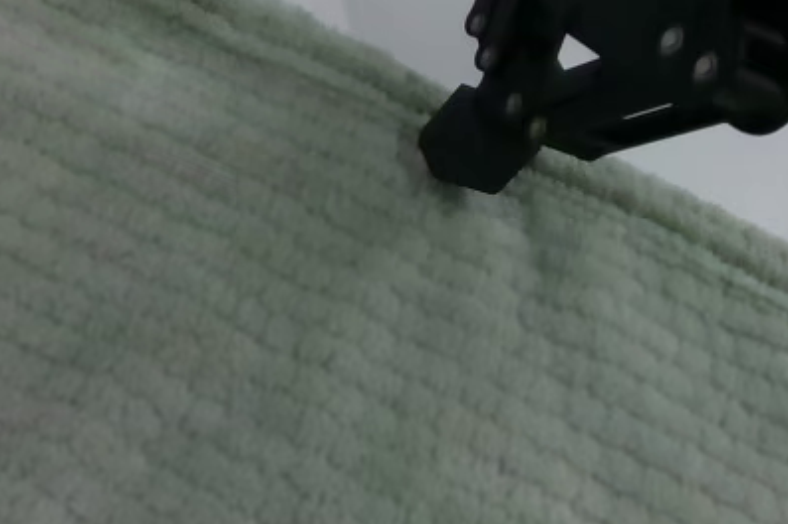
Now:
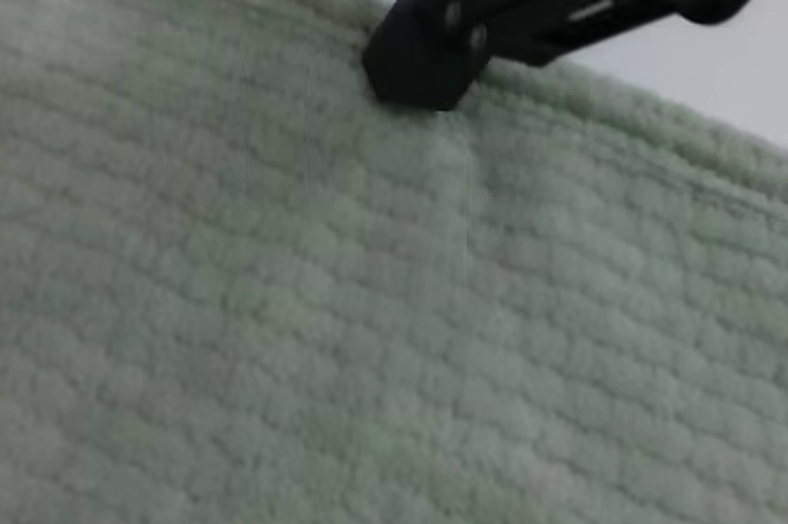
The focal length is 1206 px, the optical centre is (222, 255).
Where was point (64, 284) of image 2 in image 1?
[153, 323]
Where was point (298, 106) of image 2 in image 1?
[369, 179]
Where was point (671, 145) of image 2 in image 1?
[706, 243]
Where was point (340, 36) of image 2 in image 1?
[409, 120]
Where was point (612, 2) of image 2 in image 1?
[670, 107]
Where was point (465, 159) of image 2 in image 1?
[518, 240]
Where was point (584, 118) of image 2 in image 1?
[628, 211]
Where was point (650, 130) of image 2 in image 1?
[687, 227]
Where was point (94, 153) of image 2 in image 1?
[184, 207]
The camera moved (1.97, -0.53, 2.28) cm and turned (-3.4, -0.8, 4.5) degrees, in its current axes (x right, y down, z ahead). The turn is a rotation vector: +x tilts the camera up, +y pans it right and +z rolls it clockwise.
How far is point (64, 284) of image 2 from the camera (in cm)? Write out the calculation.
Match in image 1: (153, 323)
Lens distortion: small
With the camera's turn undone = (153, 323) rotated by (3.4, 0.8, -4.5) degrees = (173, 256)
Shift in x = 173 − 64 = 109 px
Pixels from centre = 173 − 222 = -49 px
Depth = (focal length × move right − pixels from centre × move ahead) / shift = (1206 × 1.97 − (-49) × 2.28) / 109 = (2375.82 − (-111.72)) / 109 = 2487.54 / 109 = 22.8 cm
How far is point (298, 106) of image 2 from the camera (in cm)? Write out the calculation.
Match in image 1: (369, 179)
Lens distortion: small
With the camera's turn undone = (369, 179) rotated by (3.4, 0.8, -4.5) degrees = (378, 95)
Shift in x = 378 − 298 = 80 px
Pixels from centre = 378 − 222 = 156 px
Depth = (focal length × move right − pixels from centre × move ahead) / shift = (1206 × 1.97 − 156 × 2.28) / 80 = (2375.82 − 355.68) / 80 = 2020.14 / 80 = 25.3 cm
